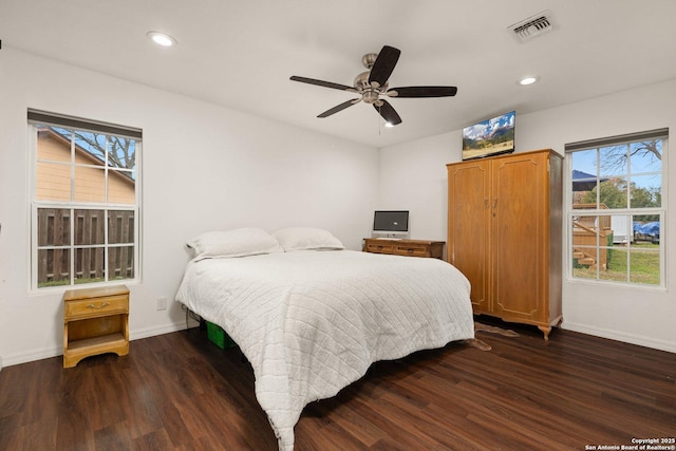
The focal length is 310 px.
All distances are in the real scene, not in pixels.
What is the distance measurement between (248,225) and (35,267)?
6.02 feet

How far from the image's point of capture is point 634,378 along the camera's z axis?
2.19 metres

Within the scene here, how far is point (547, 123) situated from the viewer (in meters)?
3.44

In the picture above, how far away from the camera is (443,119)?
3795 millimetres

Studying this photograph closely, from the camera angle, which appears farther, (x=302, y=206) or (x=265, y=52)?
(x=302, y=206)

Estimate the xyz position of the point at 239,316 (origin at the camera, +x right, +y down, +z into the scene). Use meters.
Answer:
(-0.59, 0.54, 1.83)

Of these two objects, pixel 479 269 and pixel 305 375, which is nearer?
pixel 305 375

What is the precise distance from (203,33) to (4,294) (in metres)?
2.44

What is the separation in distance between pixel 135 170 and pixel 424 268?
9.36ft

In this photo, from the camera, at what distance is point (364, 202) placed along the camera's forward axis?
16.4ft

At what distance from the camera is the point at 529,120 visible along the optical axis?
358 cm

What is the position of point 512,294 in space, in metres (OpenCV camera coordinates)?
(1.82, 0.72, 3.20)

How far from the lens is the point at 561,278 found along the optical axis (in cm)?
333

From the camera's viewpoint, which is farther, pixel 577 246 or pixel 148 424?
pixel 577 246

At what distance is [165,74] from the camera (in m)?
2.73

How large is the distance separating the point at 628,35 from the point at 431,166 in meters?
2.48

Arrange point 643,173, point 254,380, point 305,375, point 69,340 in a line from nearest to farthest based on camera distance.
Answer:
1. point 305,375
2. point 254,380
3. point 69,340
4. point 643,173

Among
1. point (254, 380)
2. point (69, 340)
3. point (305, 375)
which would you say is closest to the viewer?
point (305, 375)

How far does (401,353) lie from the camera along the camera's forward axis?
2.15 meters

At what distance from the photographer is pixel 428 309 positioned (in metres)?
2.36

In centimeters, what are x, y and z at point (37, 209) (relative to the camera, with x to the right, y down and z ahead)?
(-245, -13, 250)

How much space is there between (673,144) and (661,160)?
171mm

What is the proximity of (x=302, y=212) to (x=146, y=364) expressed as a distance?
241 centimetres
